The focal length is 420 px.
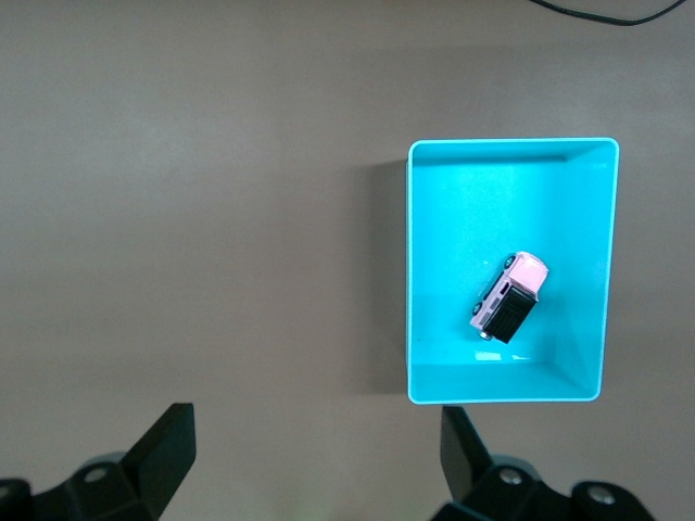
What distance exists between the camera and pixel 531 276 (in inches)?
20.83

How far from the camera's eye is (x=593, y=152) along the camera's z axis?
488 mm

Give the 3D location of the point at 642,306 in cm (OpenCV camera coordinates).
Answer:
(40.0, 6.1, 57.0)

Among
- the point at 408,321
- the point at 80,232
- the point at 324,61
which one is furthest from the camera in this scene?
the point at 80,232

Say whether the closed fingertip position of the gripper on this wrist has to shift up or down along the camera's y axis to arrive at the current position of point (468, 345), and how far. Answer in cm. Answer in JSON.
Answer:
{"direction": "down", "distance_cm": 5.7}

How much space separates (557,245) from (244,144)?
438mm

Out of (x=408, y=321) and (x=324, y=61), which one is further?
(x=324, y=61)

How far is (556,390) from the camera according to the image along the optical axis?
520mm

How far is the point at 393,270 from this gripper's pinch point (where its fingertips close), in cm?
41.5

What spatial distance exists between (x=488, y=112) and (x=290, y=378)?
44.7 cm

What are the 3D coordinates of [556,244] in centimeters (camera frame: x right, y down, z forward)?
(27.8, -2.3, 56.4)

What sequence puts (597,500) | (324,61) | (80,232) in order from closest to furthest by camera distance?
1. (597,500)
2. (324,61)
3. (80,232)

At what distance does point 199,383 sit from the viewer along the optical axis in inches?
23.59

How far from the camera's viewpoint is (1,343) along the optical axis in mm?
594

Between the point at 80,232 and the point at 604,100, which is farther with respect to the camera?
the point at 80,232

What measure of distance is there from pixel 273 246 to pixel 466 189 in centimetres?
26.9

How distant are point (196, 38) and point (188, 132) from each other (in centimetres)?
11.8

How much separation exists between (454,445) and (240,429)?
548 mm

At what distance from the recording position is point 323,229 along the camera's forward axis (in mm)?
564

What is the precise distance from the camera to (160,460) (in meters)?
0.122

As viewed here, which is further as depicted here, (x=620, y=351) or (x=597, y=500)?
(x=620, y=351)

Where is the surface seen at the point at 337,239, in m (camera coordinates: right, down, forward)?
(-0.018, -0.031, 0.565)

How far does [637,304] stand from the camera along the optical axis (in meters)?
0.570

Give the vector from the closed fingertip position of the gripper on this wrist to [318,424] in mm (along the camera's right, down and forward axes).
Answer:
(-35, 175, 441)

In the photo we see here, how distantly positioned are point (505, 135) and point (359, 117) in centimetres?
19.0

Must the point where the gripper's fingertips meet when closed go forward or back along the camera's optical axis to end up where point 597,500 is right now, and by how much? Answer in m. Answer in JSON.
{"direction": "back", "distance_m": 0.070}

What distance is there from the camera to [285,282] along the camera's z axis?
57.6 cm
